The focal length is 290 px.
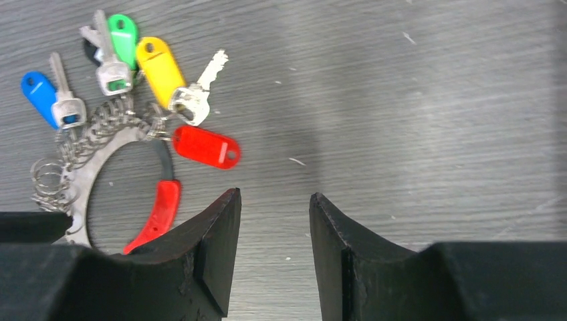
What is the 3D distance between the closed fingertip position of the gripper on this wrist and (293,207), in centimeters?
4.8

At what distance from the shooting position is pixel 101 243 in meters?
0.23

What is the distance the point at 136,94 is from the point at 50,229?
9.9cm

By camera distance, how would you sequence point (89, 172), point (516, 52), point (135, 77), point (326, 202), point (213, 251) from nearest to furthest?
point (213, 251) < point (326, 202) < point (516, 52) < point (135, 77) < point (89, 172)

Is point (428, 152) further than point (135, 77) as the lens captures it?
No

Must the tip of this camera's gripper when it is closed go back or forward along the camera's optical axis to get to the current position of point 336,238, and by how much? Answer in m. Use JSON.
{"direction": "back", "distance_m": 0.064}

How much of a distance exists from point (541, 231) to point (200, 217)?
0.19 m

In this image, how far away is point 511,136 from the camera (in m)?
0.16

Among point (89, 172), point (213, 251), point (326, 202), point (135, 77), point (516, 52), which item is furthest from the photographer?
point (89, 172)

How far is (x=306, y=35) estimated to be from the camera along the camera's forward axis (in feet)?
0.56

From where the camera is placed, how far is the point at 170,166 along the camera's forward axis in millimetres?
205

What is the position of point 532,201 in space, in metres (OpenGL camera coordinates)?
(0.146, -0.022, -0.165)

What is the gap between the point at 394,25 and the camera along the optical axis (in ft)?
0.52

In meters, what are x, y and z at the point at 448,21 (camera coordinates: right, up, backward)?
(0.091, 0.077, -0.154)

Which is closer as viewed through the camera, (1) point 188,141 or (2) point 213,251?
(2) point 213,251

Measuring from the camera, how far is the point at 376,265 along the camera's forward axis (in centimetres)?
4.8

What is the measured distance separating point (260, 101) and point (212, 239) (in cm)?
11.5

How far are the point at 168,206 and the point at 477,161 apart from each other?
0.20m

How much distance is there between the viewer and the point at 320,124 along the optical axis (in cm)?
17.9

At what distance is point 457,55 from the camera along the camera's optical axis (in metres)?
0.16

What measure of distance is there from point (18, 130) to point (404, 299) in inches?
11.49

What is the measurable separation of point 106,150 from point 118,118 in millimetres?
27

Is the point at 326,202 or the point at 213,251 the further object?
the point at 326,202

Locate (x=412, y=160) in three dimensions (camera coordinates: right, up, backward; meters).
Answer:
(0.080, 0.002, -0.173)

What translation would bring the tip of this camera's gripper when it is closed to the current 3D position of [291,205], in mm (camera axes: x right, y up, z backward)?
(11, -10, -45)

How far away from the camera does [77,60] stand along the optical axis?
0.20 m

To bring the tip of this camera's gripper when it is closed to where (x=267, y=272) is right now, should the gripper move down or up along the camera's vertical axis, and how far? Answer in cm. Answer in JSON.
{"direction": "down", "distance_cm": 6.0}
